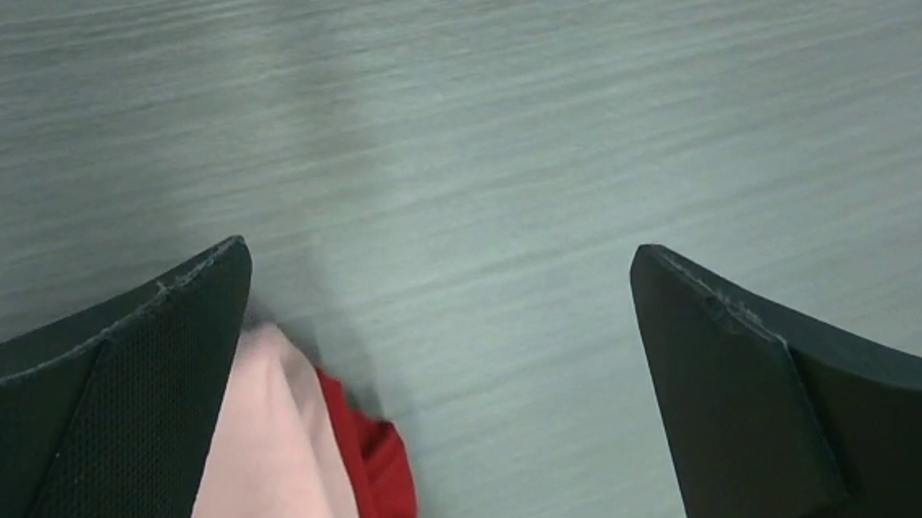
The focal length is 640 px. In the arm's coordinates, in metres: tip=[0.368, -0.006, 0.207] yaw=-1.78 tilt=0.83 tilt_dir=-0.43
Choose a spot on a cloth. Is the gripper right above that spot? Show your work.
Cloth: at (370, 442)
Where the gripper would land: (364, 184)
Gap right in the image ≈ -0.004 m
Gap up in the image ≈ -0.118 m
Image right, in the arm's axes = (cos(yaw), sin(yaw)) = (cos(-1.78), sin(-1.78)) = (-0.208, -0.978)
Image up, in the arm's axes = (-sin(yaw), cos(yaw)) = (0.978, -0.208)
Move = gap right · image right + gap up · image up = -0.004 · (-0.208, -0.978) + (-0.118) · (0.978, -0.208) = (-0.115, 0.028) m
Goal = tip + move = (0.368, -0.006) + (-0.115, 0.028) = (0.253, 0.022) m
Length of the move = √((-0.115)² + 0.028²) = 0.118 m
Lined up (within 0.02 m)? 0.118 ≥ 0.02, so no
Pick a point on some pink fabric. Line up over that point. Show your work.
Pink fabric: at (276, 497)
Where the gripper would land: (364, 184)
Gap right in the image ≈ -0.045 m
Gap up in the image ≈ -0.110 m
Image right, in the arm's axes = (cos(yaw), sin(yaw)) = (cos(-1.78), sin(-1.78)) = (-0.208, -0.978)
Image up, in the arm's axes = (-sin(yaw), cos(yaw)) = (0.978, -0.208)
Move = gap right · image right + gap up · image up = -0.045 · (-0.208, -0.978) + (-0.110) · (0.978, -0.208) = (-0.098, 0.067) m
Goal = tip + move = (0.368, -0.006) + (-0.098, 0.067) = (0.270, 0.061) m
Length of the move = √((-0.098)² + 0.067²) = 0.119 m
Lined up to begin with (within 0.02 m)? 0.119 ≥ 0.02, so no
